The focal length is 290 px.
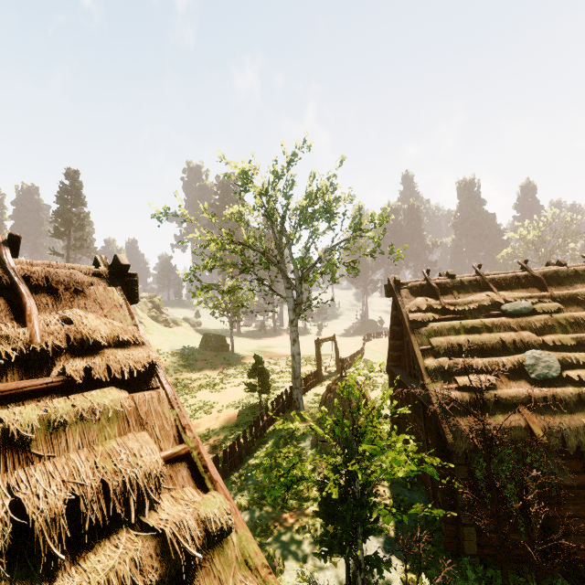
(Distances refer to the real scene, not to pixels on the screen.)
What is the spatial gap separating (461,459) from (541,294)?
22.1ft

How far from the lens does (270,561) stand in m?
8.02

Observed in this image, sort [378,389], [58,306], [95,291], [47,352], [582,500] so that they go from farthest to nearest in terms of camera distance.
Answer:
[378,389], [582,500], [95,291], [58,306], [47,352]

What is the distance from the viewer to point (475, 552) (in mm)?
7473

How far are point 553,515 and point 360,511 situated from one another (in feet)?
16.9

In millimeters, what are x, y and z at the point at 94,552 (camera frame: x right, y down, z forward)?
(-1571, 2065, 2322)

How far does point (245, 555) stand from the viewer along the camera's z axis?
111 inches

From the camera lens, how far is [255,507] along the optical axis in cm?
1055

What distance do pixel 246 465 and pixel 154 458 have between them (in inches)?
491

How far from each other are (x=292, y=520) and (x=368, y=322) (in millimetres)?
69404

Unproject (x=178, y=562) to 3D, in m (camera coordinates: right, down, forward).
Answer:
(-0.96, 2.28, 2.47)

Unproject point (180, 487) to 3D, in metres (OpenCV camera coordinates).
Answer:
(-1.18, 2.05, 3.07)

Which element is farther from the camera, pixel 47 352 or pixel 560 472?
pixel 560 472

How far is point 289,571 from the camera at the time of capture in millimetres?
7887

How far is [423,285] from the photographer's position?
11.7m

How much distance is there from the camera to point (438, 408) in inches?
307

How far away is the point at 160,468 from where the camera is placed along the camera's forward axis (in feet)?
9.56

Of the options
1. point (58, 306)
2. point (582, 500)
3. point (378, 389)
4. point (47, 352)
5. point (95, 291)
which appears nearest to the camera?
point (47, 352)

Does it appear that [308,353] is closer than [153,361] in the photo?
No

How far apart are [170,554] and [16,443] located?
1624mm

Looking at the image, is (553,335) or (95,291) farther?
(553,335)

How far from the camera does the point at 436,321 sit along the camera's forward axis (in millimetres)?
10492

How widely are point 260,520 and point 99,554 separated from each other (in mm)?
9467
